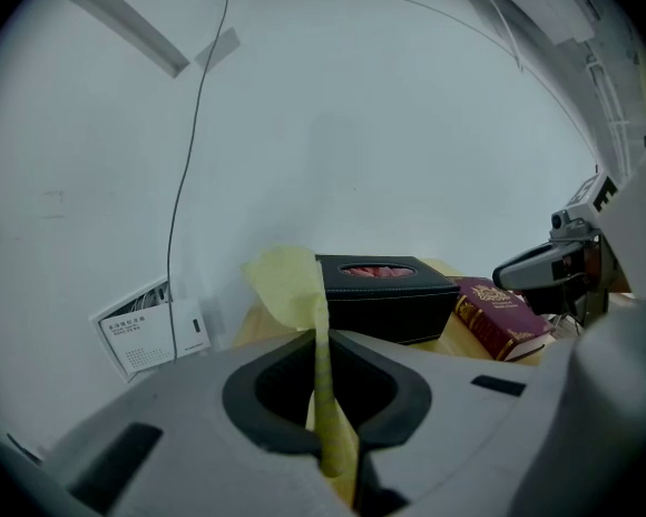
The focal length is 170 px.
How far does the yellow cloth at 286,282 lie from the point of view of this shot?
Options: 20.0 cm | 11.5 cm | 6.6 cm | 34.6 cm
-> 11.5 cm
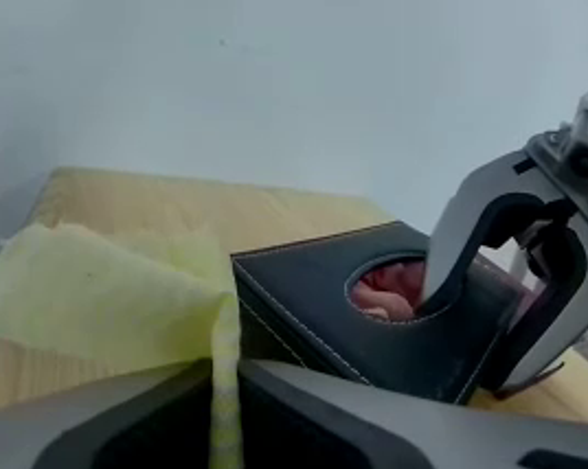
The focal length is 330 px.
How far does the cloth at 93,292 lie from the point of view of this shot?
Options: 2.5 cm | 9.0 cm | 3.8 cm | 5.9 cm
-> 9.0 cm
